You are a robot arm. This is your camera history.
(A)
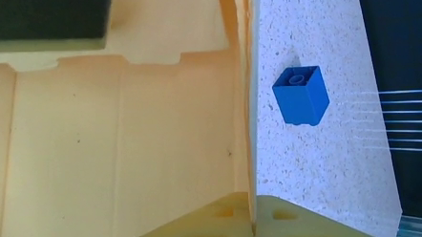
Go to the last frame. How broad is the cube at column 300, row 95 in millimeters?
43
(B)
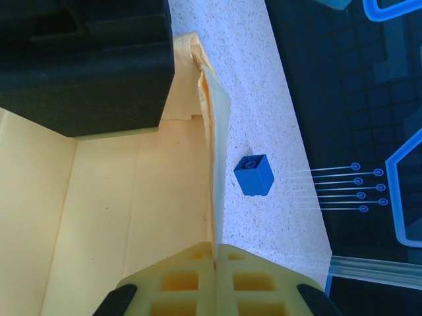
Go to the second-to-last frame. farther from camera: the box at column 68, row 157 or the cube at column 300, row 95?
cube
